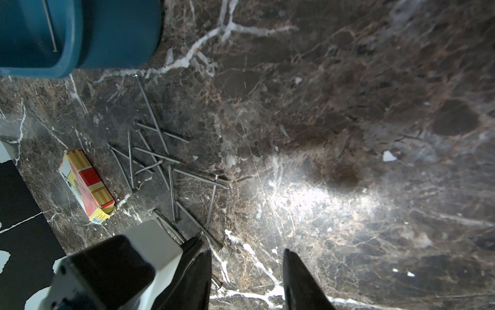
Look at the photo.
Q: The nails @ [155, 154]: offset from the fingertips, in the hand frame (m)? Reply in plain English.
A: Your fingertips get to the nails @ [155, 154] if you move the hand 0.099 metres to the left, 0.008 metres up and 0.107 metres forward.
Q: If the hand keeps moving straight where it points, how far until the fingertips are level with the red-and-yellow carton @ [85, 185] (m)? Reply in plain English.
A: Depth-wise, along the approach, the red-and-yellow carton @ [85, 185] lies in front of the fingers by 0.148 metres.
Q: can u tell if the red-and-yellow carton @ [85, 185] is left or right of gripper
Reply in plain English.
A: Measured against the claw, the red-and-yellow carton @ [85, 185] lies left.
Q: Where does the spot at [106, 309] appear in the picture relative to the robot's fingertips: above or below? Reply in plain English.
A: The spot at [106, 309] appears below the robot's fingertips in the picture.
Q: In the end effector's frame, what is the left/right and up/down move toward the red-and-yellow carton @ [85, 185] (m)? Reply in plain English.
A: In the gripper frame, pointing the fingers straight at the red-and-yellow carton @ [85, 185] calls for a shift of 0.237 metres to the left and 0.058 metres down.
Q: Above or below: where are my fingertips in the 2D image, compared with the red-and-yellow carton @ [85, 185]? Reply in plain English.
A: In the 2D image, the fingertips are below the red-and-yellow carton @ [85, 185].
